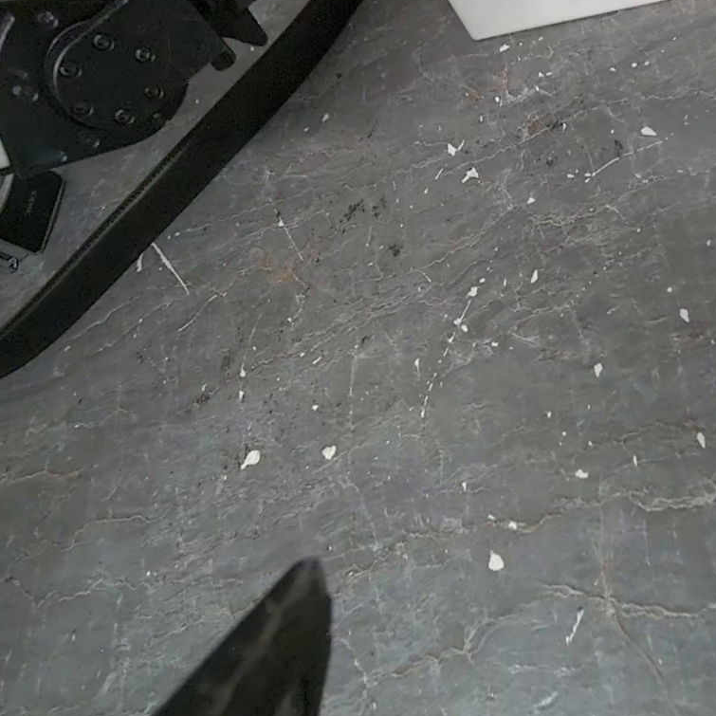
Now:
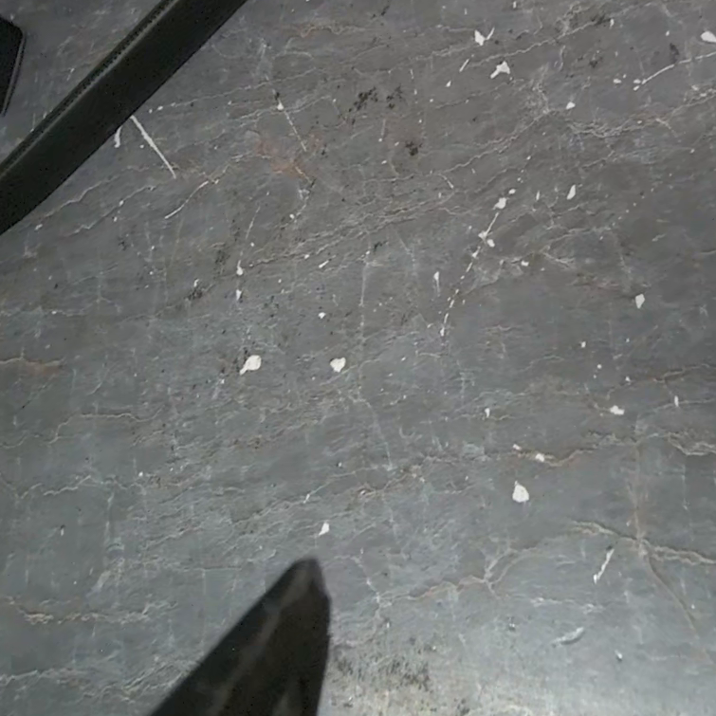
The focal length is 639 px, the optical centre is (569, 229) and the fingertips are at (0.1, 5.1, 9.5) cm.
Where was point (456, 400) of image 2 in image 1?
[435, 477]
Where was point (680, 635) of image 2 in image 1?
[649, 692]
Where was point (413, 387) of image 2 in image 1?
[397, 468]
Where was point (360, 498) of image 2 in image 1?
[349, 579]
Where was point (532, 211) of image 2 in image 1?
[500, 296]
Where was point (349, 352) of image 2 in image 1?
[339, 440]
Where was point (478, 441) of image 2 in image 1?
[456, 514]
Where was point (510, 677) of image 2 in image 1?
out of view
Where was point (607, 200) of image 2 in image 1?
[565, 281]
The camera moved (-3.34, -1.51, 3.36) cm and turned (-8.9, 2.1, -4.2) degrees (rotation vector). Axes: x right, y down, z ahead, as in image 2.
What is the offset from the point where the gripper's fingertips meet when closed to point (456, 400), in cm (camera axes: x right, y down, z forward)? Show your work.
Match in image 1: (435, 477)
Lens distortion: small
Without the rotation = (435, 477) rotated by (8.9, -2.1, 4.2) degrees = (403, 359)
Parallax in x = 403 - 456 = -53 px
Pixels from centre = 403 - 569 = -166 px
Depth = (focal length * move right - pixels from centre * move ahead) / parallax = (639 * (-3.34) - (-166) * 3.36) / (-53) = (-2134.26 - (-557.76)) / (-53) = -1576.5 / (-53) = 29.7 cm
Right of the camera ~ -5.3 cm
Down from the camera ~ 7.4 cm
Offset = (right, down, depth) - fingertips = (-5.3, 7.4, 29.7) - (0.1, 5.1, 9.5) = (-5.4, 2.3, 20.2) cm
Is that point where the fingertips would close? no
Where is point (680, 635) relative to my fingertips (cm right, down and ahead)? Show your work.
Match in image 1: (649, 692)
Lens distortion: small
Without the rotation = (649, 692) rotated by (8.9, -2.1, 4.2) degrees = (592, 557)
Parallax in x = 592 - 680 = -88 px
Pixels from centre = 592 - 569 = 23 px
Depth = (focal length * move right - pixels from centre * move ahead) / parallax = (639 * (-3.34) - 23 * 3.36) / (-88) = (-2134.26 - 77.28) / (-88) = -2211.54 / (-88) = 25.1 cm
Right of the camera ~ 4.4 cm
Down from the camera ~ 14.9 cm
Offset = (right, down, depth) - fingertips = (4.4, 14.9, 25.1) - (0.1, 5.1, 9.5) = (4.3, 9.8, 15.6) cm
Is that point where the fingertips would close? no
